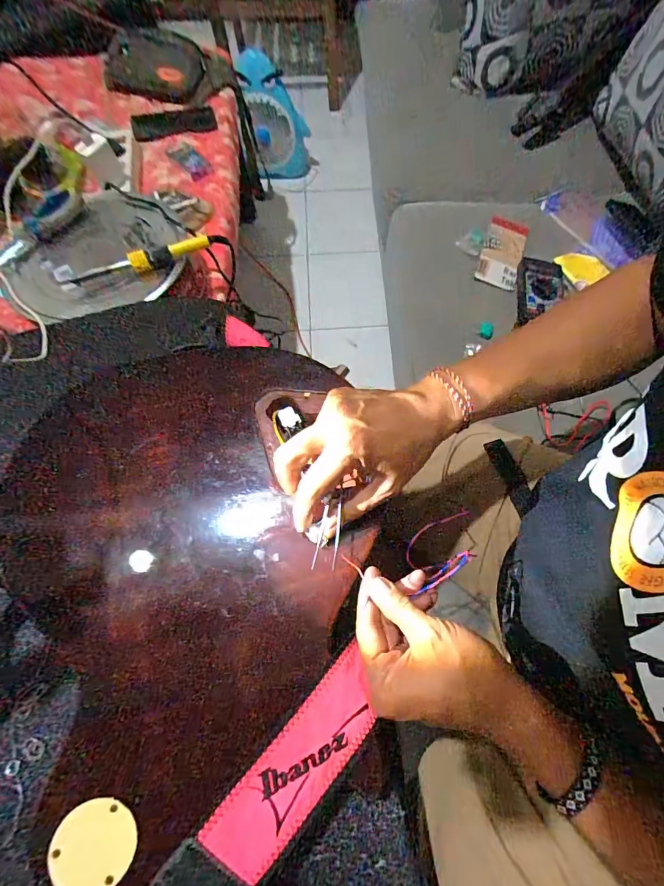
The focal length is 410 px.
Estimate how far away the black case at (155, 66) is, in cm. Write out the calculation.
Edge pixels: (104, 67), (206, 67)
True size across the line of sight ≈ 21.0 cm
Size in pixels = 206 - 104 = 102 px
Distance from the camera = focal length * true size / size in pixels = 410 * 21.0 / 102 = 84.4 cm
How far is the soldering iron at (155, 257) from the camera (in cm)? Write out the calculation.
Edge pixels: (59, 282), (228, 240)
True size across the line of sight ≈ 24.6 cm
Size in pixels = sqrt((228 - 59)^2 + (282 - 240)^2) = 174 px
Distance from the camera = focal length * true size / size in pixels = 410 * 24.6 / 174 = 58.0 cm
